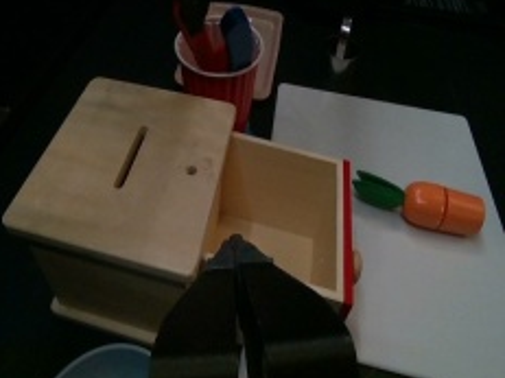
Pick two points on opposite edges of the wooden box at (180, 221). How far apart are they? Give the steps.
Physical size ≈ 25.6 cm
Opposite edges: (21, 190), (351, 256)
Size in pixels = √((351 - 21)² + (256 - 190)²) = 337 px
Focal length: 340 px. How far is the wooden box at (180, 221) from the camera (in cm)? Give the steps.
Distance from the camera = focal length · physical size / size in pixels = 340 · 25.6 / 337 = 25.8 cm
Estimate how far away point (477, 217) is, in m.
0.356
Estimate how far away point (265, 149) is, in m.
0.315
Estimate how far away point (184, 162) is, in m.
0.283
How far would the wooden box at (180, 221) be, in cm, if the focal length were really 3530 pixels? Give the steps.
Distance from the camera = focal length · physical size / size in pixels = 3530 · 25.6 / 337 = 268.2 cm
